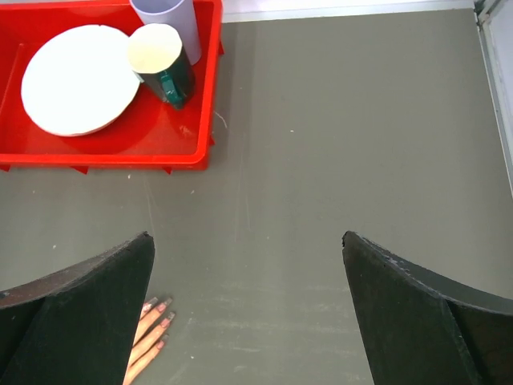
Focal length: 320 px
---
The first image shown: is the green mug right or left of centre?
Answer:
Left.
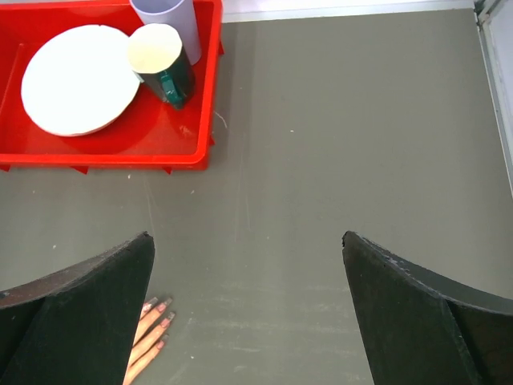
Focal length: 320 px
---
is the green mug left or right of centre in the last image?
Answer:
Left.
